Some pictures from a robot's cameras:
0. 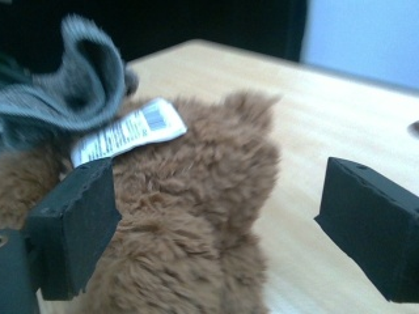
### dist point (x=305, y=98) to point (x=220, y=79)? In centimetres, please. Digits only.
16.2

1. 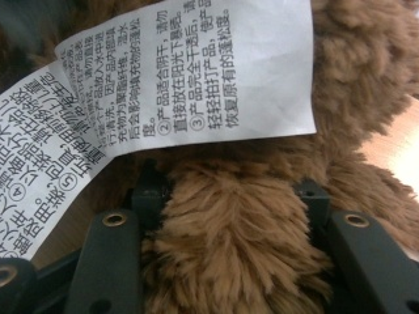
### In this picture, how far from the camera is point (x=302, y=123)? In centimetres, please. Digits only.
7.7

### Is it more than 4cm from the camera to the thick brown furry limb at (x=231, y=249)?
yes

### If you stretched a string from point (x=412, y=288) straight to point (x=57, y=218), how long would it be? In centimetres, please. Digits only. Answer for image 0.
8.5

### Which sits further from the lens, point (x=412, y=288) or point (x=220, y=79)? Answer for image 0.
point (x=220, y=79)

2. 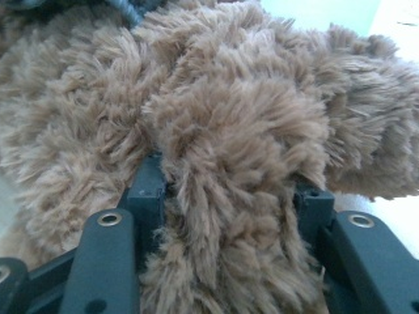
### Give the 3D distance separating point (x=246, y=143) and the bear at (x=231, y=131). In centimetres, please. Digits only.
0.5

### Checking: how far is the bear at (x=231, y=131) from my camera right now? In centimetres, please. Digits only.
8.0

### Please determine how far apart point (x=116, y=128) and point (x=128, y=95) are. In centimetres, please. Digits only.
1.2

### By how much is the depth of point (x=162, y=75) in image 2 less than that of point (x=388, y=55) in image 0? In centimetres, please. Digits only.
148.7

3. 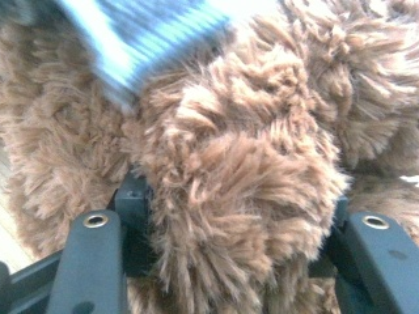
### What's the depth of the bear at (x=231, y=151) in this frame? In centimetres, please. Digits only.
7.3

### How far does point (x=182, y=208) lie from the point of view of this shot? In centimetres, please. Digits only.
7.2

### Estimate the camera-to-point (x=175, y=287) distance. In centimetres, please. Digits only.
7.3

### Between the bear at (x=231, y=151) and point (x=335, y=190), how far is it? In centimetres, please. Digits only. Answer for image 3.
2.8

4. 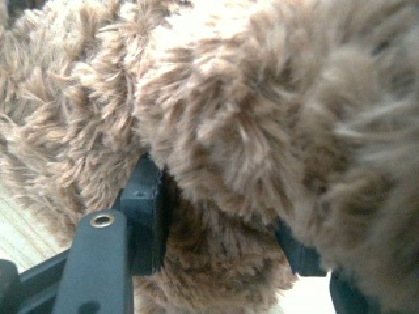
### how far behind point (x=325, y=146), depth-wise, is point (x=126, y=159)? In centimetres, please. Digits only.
4.2

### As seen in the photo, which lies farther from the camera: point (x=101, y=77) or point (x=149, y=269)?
point (x=101, y=77)

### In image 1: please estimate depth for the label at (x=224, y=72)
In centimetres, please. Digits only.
9.0

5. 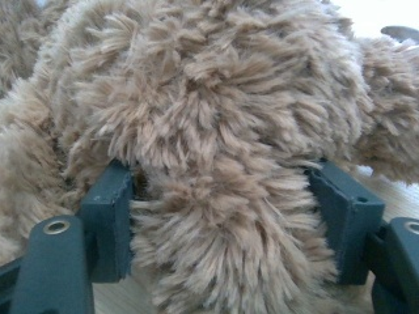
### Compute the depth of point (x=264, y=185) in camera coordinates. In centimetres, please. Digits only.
8.1

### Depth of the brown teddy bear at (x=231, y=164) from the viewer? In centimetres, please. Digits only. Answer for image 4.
7.4

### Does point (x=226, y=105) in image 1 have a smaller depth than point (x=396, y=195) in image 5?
yes

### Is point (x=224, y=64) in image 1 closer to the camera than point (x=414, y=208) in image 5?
yes

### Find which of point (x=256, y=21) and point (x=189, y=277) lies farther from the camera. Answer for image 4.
point (x=189, y=277)

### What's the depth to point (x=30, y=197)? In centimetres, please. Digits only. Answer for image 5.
9.2

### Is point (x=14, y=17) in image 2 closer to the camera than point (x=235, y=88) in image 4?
no

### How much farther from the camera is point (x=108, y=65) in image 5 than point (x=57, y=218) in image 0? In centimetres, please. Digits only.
2.7

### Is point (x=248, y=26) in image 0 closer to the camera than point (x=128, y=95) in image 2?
no

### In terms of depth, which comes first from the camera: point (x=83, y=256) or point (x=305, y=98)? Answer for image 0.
point (x=83, y=256)

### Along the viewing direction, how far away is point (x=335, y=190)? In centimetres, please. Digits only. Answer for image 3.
7.3

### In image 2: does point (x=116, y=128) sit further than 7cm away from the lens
yes

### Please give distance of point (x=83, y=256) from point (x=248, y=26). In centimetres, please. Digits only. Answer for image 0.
157.2

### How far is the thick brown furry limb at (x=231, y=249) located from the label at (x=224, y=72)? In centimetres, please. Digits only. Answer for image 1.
5.4

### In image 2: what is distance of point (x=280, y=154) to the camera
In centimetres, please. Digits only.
8.0

